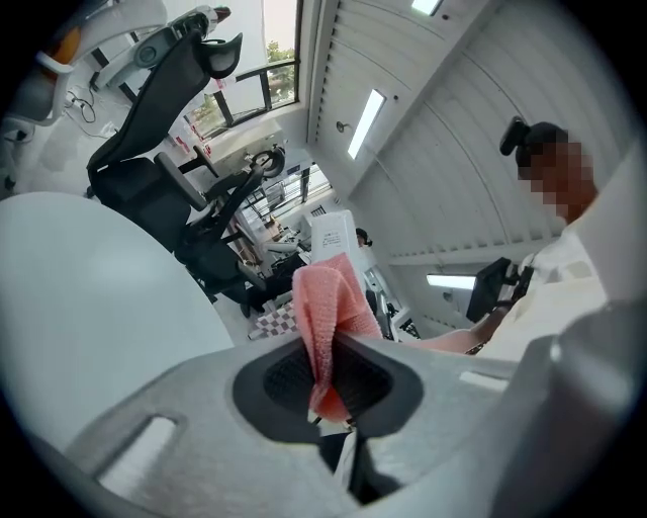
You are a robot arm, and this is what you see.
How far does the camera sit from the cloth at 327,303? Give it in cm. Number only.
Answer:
9.3
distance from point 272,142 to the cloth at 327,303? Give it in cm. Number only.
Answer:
339.4
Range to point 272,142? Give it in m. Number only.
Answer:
2.486
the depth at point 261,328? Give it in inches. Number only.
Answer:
50.7
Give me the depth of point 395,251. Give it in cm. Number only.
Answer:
309.5
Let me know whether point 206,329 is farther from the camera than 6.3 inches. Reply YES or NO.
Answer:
YES
